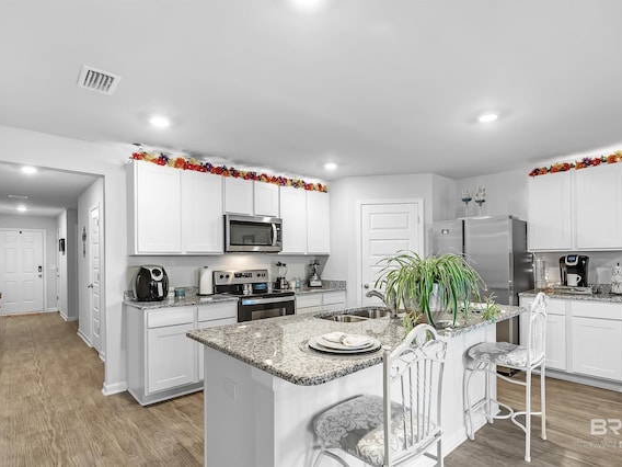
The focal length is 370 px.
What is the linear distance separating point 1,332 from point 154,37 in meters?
7.18

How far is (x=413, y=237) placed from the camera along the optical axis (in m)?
4.92

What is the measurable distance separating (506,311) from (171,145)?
10.9 feet

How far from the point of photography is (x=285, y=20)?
1.72m

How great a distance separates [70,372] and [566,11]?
5432mm

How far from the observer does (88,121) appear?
2.97m

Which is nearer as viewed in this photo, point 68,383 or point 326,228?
point 68,383

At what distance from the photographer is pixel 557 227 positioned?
411 cm

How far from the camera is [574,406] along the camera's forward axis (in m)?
3.20

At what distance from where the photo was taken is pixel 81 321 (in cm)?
623

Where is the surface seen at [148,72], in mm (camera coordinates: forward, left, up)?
(2197, 963, 951)

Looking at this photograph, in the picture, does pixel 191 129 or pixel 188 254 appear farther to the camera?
pixel 188 254

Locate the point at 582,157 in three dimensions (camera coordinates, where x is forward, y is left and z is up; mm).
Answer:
(4083, -3007, 845)

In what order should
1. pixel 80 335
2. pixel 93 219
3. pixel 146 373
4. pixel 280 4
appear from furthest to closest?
pixel 80 335 → pixel 93 219 → pixel 146 373 → pixel 280 4

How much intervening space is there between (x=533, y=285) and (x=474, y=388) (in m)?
2.31

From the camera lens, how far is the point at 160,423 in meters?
2.98

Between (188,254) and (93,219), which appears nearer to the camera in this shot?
(188,254)

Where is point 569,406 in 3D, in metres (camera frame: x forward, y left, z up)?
(3.20, -2.25, -1.50)

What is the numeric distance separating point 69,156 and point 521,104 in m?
3.83

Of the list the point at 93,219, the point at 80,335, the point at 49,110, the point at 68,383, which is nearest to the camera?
the point at 49,110

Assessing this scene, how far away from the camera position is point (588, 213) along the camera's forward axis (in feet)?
12.8

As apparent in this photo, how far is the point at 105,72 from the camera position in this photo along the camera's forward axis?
7.19 ft

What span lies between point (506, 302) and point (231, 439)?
332cm
